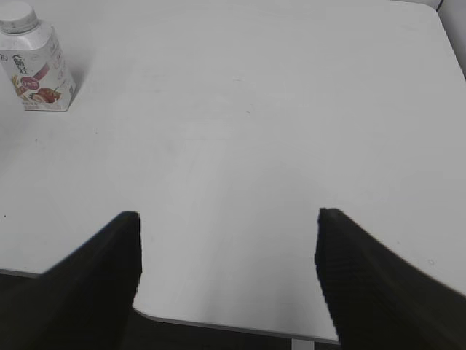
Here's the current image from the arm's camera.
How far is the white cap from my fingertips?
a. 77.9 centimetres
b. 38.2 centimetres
b

